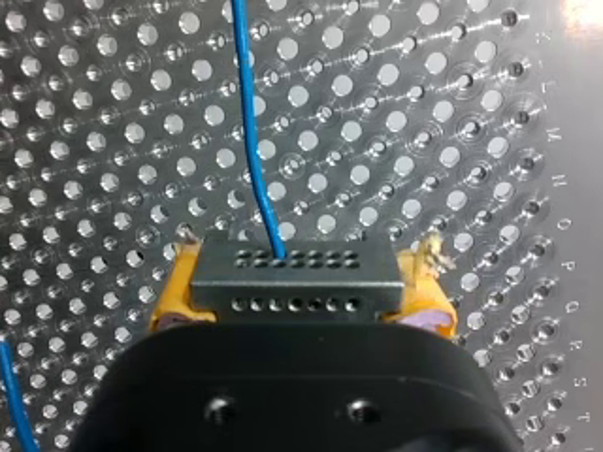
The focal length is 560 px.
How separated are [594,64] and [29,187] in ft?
0.874

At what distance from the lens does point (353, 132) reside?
255 mm

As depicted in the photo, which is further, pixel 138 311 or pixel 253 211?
pixel 138 311

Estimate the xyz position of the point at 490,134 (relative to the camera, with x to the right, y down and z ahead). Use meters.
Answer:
(0.082, -0.040, 0.248)

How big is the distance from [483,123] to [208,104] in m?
0.123

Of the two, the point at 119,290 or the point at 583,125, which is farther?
the point at 119,290

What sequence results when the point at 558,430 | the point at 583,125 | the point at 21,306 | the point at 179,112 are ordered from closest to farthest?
the point at 583,125 < the point at 179,112 < the point at 558,430 < the point at 21,306

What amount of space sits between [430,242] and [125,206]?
0.150 metres

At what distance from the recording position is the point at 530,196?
25.3 cm

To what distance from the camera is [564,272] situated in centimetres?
26.1

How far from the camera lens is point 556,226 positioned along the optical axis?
0.255 meters

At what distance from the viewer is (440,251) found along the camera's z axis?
0.872ft

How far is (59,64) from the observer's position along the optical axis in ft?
0.868

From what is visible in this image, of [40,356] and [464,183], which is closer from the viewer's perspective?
[464,183]

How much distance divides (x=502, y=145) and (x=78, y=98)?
19.7 cm

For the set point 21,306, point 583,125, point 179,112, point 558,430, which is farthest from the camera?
point 21,306

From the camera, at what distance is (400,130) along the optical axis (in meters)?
0.252

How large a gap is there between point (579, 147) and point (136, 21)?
0.662ft

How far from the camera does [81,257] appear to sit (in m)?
0.292

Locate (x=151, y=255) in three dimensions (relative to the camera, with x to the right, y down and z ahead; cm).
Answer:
(-7.6, 1.5, 28.6)

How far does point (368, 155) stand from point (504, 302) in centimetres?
9.5

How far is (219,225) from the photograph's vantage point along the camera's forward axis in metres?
0.277

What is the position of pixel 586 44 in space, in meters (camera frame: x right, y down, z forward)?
(0.116, -0.074, 0.233)
